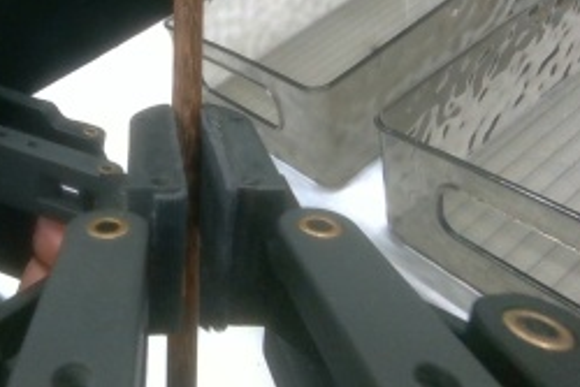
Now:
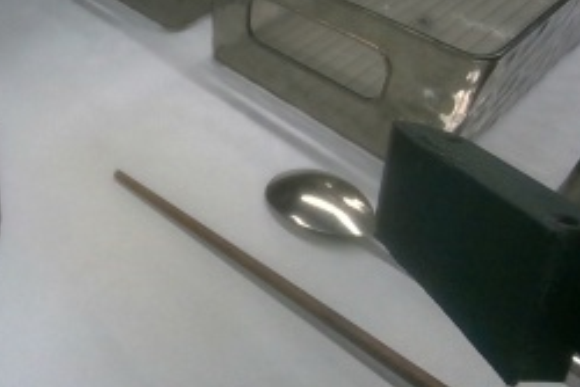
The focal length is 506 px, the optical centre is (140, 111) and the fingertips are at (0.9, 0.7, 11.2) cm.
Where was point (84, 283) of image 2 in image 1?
out of view
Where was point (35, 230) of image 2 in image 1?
out of view
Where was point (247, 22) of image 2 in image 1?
[438, 212]
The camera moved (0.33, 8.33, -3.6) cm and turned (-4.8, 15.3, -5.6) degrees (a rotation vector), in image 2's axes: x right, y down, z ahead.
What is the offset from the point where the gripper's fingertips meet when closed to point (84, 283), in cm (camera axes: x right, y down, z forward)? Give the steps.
In image 1: out of view, so can't triangulate
Depth ≈ 21.7 cm
Right of the camera = (x - centre x) × depth / focal length = (84 - 140) × 21.7 / 506 = -2.4 cm
Down from the camera = (y - centre y) × depth / focal length = (283 - 111) × 21.7 / 506 = 7.4 cm
From the fingertips = (right, down, depth) - fingertips = (-2.4, 7.4, 21.7) - (0.9, 0.7, 11.2) = (-3.3, 6.7, 10.5) cm
Between the fingers? no
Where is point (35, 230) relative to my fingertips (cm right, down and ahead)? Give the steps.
In image 1: out of view, so can't triangulate
Depth ≈ 23.9 cm
Right of the camera = (x - centre x) × depth / focal length = (35 - 140) × 23.9 / 506 = -5.0 cm
Down from the camera = (y - centre y) × depth / focal length = (230 - 111) × 23.9 / 506 = 5.6 cm
From the fingertips = (right, down, depth) - fingertips = (-5.0, 5.6, 23.9) - (0.9, 0.7, 11.2) = (-5.9, 4.9, 12.7) cm
Between the fingers? no
